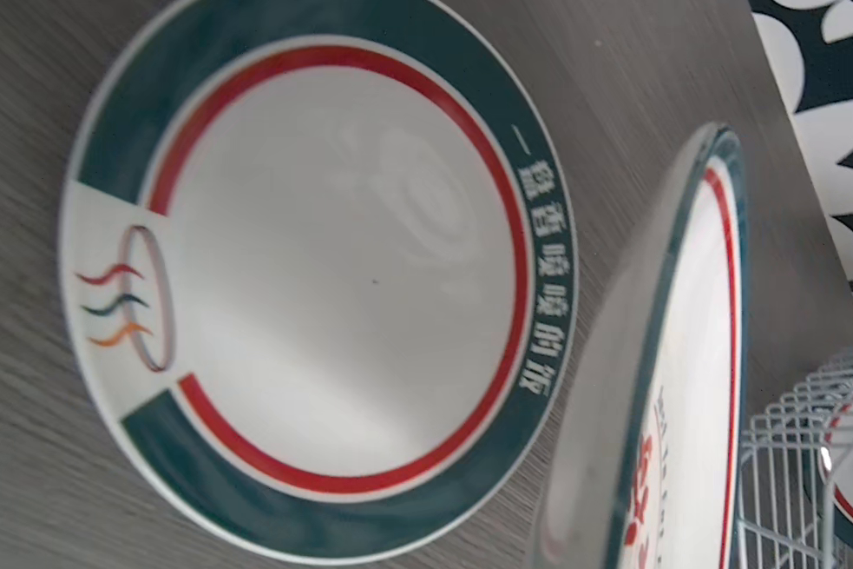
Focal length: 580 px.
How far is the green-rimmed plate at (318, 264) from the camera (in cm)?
22.0
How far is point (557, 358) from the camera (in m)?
0.28
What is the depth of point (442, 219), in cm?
24.1
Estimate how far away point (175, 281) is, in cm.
17.9
